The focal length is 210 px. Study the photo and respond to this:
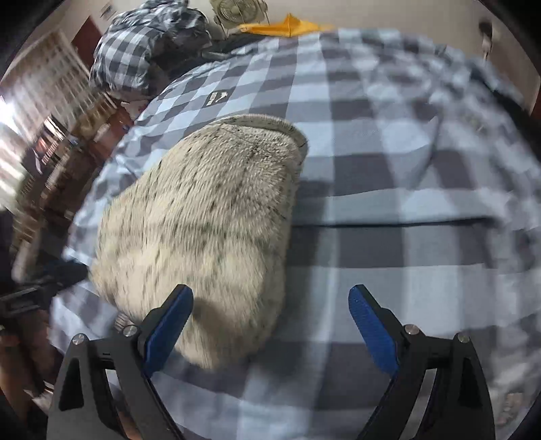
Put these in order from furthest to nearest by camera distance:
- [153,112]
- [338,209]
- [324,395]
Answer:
1. [153,112]
2. [338,209]
3. [324,395]

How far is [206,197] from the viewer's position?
0.435 feet

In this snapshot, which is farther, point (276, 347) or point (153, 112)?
point (153, 112)

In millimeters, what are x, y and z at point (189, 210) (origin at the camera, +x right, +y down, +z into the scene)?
(-55, -13, 131)

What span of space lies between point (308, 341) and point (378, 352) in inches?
3.78

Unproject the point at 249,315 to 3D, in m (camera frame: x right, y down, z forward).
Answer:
(-0.014, 0.054, 0.121)

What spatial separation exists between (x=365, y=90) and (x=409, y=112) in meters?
0.094

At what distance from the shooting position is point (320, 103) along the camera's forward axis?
29.2cm

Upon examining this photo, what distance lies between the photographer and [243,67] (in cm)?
45.9

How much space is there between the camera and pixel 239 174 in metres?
0.141

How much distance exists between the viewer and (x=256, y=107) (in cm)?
32.8

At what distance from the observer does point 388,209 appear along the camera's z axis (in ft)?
0.602

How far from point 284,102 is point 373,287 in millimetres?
323

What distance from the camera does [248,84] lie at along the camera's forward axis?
1.288 ft

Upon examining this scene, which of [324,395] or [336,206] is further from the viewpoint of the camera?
[336,206]

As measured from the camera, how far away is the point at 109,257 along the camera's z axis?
0.165m

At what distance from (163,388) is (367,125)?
0.420m
